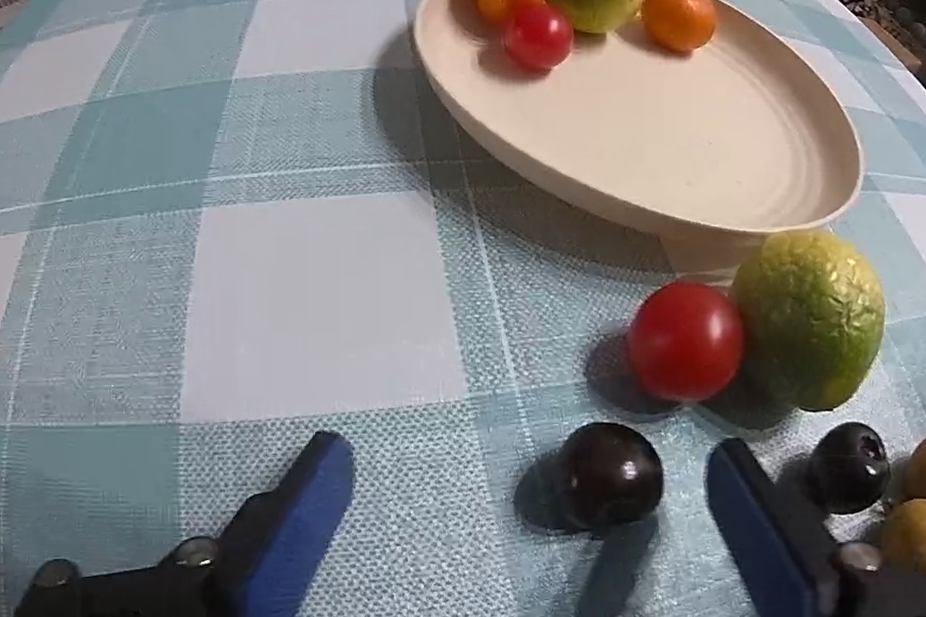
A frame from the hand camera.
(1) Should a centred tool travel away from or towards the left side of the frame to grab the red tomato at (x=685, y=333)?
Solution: Away from
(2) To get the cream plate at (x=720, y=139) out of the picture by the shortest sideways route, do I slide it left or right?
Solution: Right
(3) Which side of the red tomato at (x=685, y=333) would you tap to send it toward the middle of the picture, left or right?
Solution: Right
